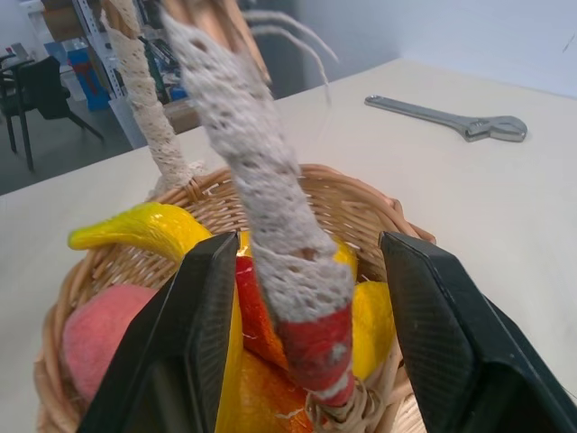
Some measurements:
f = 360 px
Prompt: Calculate the distance from pixel (261, 367) to pixel (271, 400). I need it in centimetres. Reply in plain English.
Response: Pixel (261, 367) and pixel (271, 400) sit about 2.0 cm from each other.

Prompt: Pixel (337, 357) — depth, in centimetres? Reply in plain English.
Response: Pixel (337, 357) lies at roughly 8.5 cm from the camera.

Prompt: How far away does pixel (401, 340) sit from the point where this was shot, in centimetres? Reply in plain English.
Response: The camera depth at pixel (401, 340) is 8.5 cm.

